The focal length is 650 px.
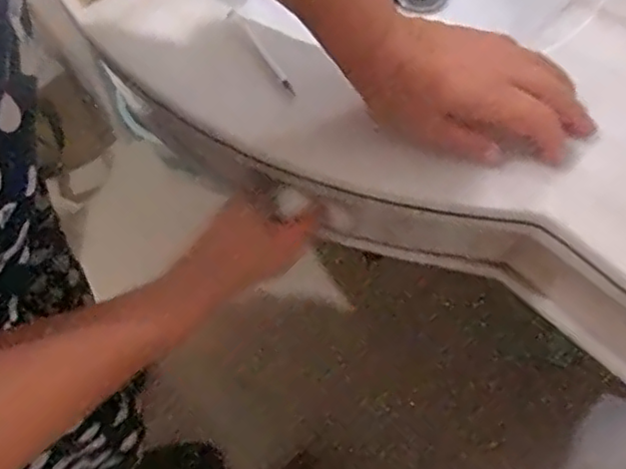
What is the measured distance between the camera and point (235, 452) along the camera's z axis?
910 mm

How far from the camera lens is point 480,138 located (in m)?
0.42

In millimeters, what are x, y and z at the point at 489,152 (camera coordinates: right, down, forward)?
(111, -53, 425)

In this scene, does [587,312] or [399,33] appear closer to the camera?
[399,33]

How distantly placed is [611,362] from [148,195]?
3.274 ft

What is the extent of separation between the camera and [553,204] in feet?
1.43

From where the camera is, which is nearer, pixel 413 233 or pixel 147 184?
pixel 413 233

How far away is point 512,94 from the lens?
414mm

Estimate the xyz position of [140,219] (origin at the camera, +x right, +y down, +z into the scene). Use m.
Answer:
(-0.362, -0.033, 1.327)

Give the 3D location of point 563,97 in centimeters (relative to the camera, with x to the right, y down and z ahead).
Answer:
(15.7, -8.8, 42.7)

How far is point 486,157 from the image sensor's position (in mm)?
427

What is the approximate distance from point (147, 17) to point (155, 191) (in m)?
0.86

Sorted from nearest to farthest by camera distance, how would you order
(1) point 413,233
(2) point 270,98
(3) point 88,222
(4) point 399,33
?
1. (4) point 399,33
2. (2) point 270,98
3. (1) point 413,233
4. (3) point 88,222

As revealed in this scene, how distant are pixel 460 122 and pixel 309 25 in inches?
4.44

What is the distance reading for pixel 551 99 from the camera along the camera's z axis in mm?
422

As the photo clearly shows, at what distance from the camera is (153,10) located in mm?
507

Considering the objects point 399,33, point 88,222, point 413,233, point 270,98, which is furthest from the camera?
point 88,222

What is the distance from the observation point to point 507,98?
41.4cm

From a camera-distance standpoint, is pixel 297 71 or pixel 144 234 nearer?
pixel 297 71

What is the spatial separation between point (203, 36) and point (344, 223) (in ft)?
0.60

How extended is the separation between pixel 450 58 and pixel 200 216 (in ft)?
3.29

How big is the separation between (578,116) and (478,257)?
15.4cm

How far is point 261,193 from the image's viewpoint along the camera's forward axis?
1.614ft
